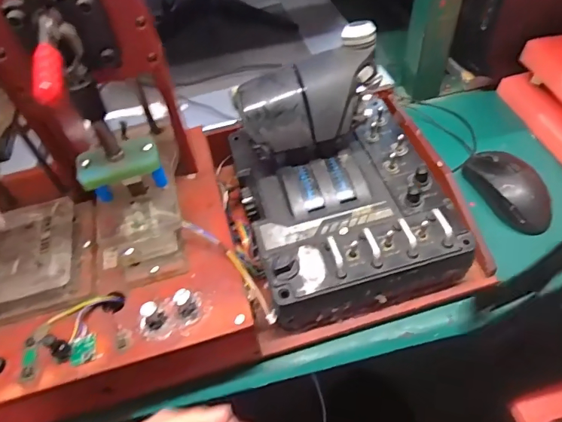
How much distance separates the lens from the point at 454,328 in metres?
0.398

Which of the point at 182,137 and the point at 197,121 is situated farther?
the point at 197,121

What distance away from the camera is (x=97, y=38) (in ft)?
0.949

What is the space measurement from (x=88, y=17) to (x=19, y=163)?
37.5 centimetres

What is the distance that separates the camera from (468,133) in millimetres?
543

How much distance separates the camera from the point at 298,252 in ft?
1.248

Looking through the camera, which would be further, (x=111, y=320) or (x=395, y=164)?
(x=395, y=164)

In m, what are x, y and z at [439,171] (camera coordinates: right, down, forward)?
(0.161, -0.040, 0.438)

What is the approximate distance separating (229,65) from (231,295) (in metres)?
0.421

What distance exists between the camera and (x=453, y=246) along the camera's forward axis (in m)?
0.370

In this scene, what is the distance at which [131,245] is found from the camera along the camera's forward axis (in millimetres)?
354

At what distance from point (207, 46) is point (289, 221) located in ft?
1.777

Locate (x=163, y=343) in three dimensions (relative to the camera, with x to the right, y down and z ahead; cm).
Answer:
(-9.0, 10.1, 33.2)

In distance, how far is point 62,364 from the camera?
323mm

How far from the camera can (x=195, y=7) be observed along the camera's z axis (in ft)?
2.467

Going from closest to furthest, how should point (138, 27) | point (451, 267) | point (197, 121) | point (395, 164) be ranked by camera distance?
point (138, 27) < point (451, 267) < point (395, 164) < point (197, 121)

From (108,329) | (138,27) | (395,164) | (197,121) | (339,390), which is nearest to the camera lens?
(138,27)

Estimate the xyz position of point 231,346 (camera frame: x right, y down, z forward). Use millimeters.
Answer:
(-41, 112, 358)

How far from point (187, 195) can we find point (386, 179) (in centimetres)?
19.5

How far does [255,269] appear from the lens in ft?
1.341

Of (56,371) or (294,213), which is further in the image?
(294,213)

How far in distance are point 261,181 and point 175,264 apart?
0.127 meters

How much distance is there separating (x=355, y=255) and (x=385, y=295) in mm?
49
